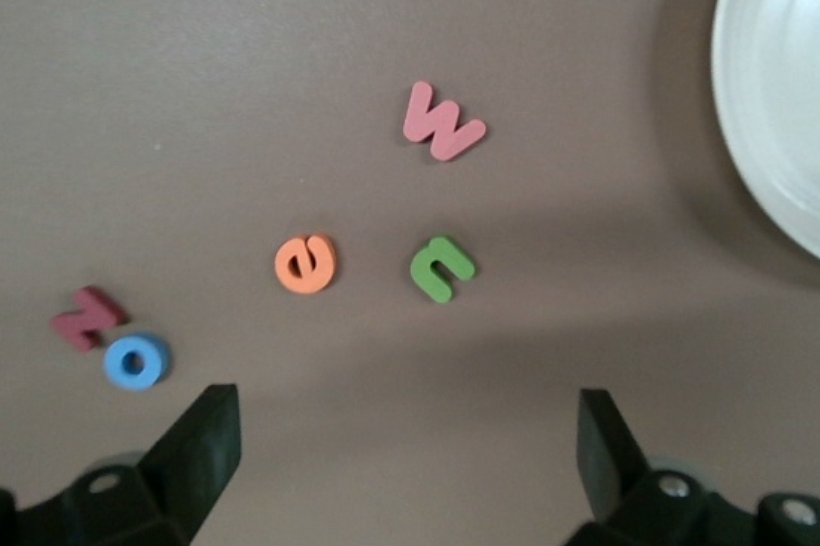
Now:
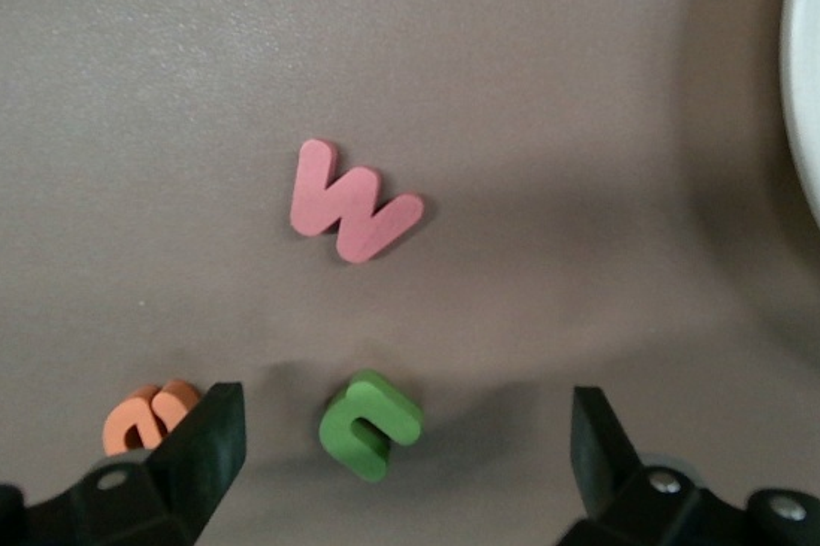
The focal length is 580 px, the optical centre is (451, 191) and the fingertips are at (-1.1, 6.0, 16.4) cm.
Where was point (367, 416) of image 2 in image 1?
[441, 260]
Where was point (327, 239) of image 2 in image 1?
[425, 145]
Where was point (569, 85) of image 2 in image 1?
[583, 58]
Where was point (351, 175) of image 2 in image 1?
[443, 105]
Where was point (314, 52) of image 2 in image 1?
[422, 26]
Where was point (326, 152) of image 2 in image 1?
[428, 90]
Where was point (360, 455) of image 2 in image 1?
[435, 285]
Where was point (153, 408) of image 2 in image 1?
[307, 245]
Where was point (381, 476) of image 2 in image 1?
[447, 299]
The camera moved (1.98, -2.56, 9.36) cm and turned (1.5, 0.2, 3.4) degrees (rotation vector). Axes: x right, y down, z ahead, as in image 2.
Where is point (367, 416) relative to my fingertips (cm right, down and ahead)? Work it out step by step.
In image 1: (441, 260)
Lens distortion: small
Without the rotation = (441, 260) rotated by (-1.5, -0.2, -3.4) degrees = (444, 276)
Disparity in y = 276 - 416 = -140 px
Pixels from centre = 276 - 191 = 85 px
Depth = (focal length · move down - pixels from centre · move ahead) / disparity = (580 · (-2.56) - 85 · 9.36) / (-140) = (-1484.8 - 795.6) / (-140) = -2280.4 / (-140) = 16.3 cm
Right of the camera = (x - centre x) · depth / focal length = (367 - 451) · 16.3 / 580 = -2.4 cm
Down from the camera = (y - centre y) · depth / focal length = (416 - 191) · 16.3 / 580 = 6.3 cm
Offset = (right, down, depth) - fingertips = (-2.4, 6.3, 16.3) - (-1.1, 6.0, 16.4) = (-1.3, 0.3, -0.1) cm
Is that point where the fingertips would close? yes
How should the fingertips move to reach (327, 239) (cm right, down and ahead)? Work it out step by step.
In image 1: (425, 145)
Lens distortion: small
Without the rotation = (425, 145) rotated by (-1.5, -0.2, -3.4) degrees = (421, 162)
Disparity in x = 421 - 327 = 94 px
Pixels from centre = 421 - 451 = -30 px
Depth = (focal length · move right - pixels from centre · move ahead) / disparity = (580 · 1.98 - (-30) · 9.36) / 94 = (1148.4 - (-280.8)) / 94 = 1429.2 / 94 = 15.2 cm
Right of the camera = (x - centre x) · depth / focal length = (327 - 451) · 15.2 / 580 = -3.2 cm
Down from the camera = (y - centre y) · depth / focal length = (239 - 191) · 15.2 / 580 = 1.3 cm
Offset = (right, down, depth) - fingertips = (-3.2, 1.3, 15.2) - (-1.1, 6.0, 16.4) = (-2.1, -4.7, -1.2) cm
Is that point where the fingertips would close? no
